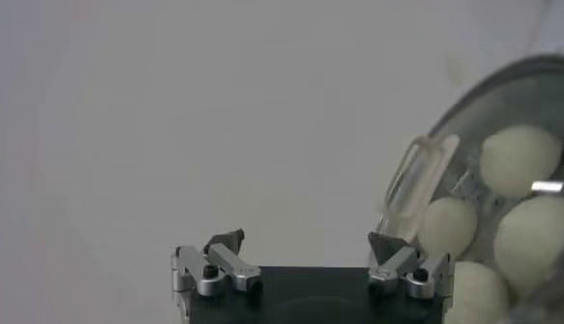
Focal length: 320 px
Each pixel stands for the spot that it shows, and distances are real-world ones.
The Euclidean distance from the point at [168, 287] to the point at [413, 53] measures 67.8 cm.
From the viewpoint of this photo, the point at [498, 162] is 31.8 cm away.
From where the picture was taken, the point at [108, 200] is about 60.9 cm away.
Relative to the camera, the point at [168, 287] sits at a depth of 59.4 cm.
